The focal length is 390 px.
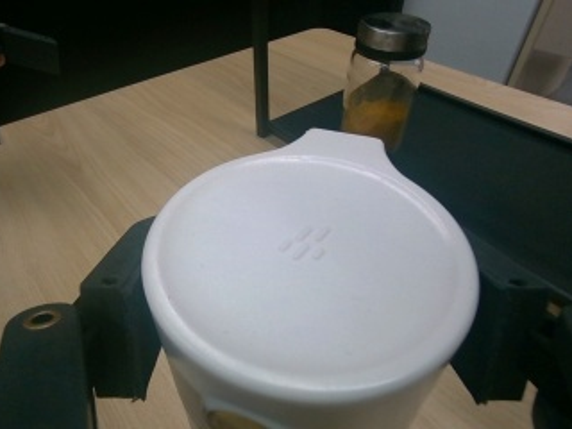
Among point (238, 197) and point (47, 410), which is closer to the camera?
point (47, 410)

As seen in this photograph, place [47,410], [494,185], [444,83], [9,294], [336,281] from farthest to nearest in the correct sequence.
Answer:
[444,83] → [494,185] → [9,294] → [336,281] → [47,410]

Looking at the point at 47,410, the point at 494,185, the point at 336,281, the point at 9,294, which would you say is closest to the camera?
the point at 47,410

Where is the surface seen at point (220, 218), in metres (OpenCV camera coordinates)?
(-0.013, 0.001, 0.076)

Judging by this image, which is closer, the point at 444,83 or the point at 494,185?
the point at 494,185

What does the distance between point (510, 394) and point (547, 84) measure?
85.91 inches

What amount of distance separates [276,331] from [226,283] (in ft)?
0.040

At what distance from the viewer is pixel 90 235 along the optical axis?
305 mm

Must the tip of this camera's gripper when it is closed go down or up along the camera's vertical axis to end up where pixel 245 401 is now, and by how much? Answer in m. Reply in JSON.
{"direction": "down", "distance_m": 0.020}

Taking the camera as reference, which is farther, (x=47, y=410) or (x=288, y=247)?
(x=288, y=247)

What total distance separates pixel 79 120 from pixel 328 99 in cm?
30.4

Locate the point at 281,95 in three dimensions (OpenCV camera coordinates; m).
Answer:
(-0.007, -0.155, 0.506)

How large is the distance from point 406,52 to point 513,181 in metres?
0.148

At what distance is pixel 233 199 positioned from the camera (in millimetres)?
80

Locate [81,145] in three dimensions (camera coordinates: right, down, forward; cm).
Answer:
(-22.6, -7.6, 41.4)

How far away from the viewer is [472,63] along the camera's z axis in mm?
1601

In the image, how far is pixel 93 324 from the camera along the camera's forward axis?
0.067m

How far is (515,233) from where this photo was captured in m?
0.304

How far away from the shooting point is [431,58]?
1.702 m

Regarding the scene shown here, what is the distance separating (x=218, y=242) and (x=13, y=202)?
35.5 cm

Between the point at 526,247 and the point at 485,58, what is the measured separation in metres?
1.538

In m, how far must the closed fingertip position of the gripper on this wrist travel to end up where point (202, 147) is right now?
0.318

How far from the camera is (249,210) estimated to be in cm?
7.8

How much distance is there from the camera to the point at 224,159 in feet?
1.276

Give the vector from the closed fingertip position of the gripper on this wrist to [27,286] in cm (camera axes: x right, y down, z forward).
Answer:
(-18.8, 4.6, 15.5)

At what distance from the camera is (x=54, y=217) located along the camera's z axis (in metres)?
0.322

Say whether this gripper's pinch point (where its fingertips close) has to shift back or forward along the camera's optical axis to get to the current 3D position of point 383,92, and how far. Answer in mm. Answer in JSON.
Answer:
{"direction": "forward", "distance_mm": 213}
